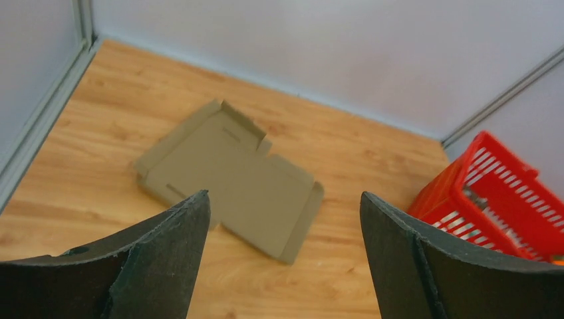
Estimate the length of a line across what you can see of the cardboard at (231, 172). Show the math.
Physical size ≈ 35.4 cm
Endpoints: (167, 136), (313, 218)
Size in pixels = sqrt((313 - 167)^2 + (218 - 136)^2) = 167 px
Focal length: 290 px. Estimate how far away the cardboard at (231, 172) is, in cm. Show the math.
Distance = focal length * physical size / size in pixels = 290 * 35.4 / 167 = 61.5 cm
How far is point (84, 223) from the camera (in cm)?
44.5
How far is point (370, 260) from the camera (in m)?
0.13
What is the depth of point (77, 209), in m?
0.45
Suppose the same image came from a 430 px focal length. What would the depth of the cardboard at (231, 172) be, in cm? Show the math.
Distance = focal length * physical size / size in pixels = 430 * 35.4 / 167 = 91.1 cm
